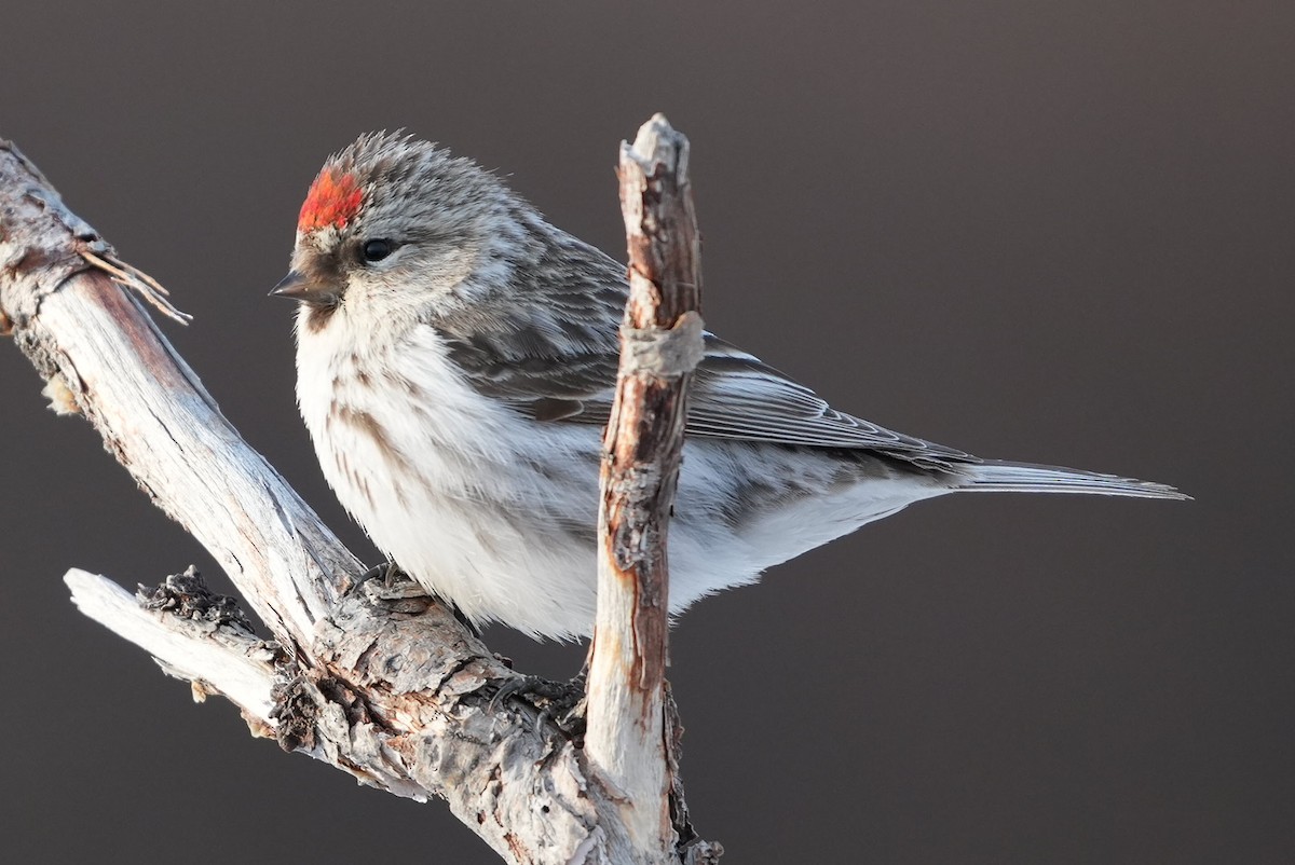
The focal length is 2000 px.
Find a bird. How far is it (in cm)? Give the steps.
Pixel: (530, 404)
Opposite edges: (277, 294), (1184, 495)
Size in the image = √((1184 - 277)² + (495 - 294)²) = 929 px
Actual size ≈ 12.2 cm
Distance = focal length × actual size / size in the image = 2000 × 12.2 / 929 = 26.3 cm
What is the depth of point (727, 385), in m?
0.264
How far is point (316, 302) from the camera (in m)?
0.266
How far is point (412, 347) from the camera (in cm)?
26.0
